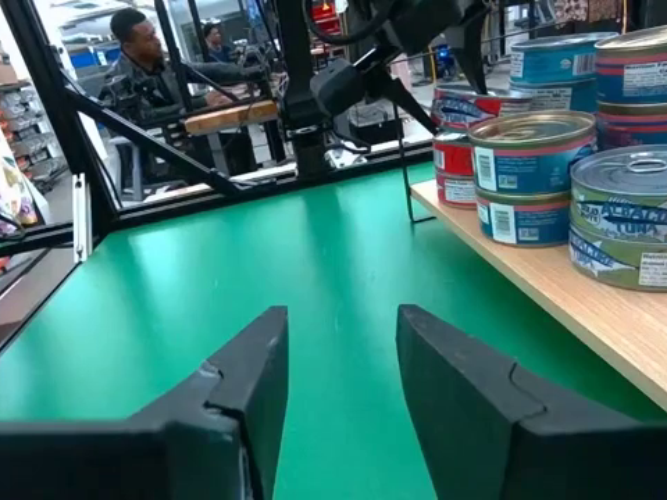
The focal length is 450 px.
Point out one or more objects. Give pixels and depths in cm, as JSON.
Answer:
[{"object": "canned seafood", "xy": [577, 139], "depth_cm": 32.4}]

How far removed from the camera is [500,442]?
64mm

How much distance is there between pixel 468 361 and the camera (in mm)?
77

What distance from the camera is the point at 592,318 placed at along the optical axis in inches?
10.61

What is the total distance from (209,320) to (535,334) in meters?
0.29

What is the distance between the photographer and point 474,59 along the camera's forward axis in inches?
15.68

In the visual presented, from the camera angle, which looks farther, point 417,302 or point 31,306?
point 31,306

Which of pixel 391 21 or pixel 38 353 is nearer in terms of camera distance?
pixel 391 21

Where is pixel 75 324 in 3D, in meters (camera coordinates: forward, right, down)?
(0.496, -0.297, 0.086)

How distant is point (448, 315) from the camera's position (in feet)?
1.22

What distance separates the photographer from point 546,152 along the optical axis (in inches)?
12.76

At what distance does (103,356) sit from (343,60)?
0.35 m

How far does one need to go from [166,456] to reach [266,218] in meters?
0.67

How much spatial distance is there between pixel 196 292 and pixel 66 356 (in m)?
0.15

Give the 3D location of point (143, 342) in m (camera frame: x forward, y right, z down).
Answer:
(0.431, -0.187, 0.091)

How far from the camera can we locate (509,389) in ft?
0.22

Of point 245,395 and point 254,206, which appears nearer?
point 245,395

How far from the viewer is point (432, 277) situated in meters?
0.43
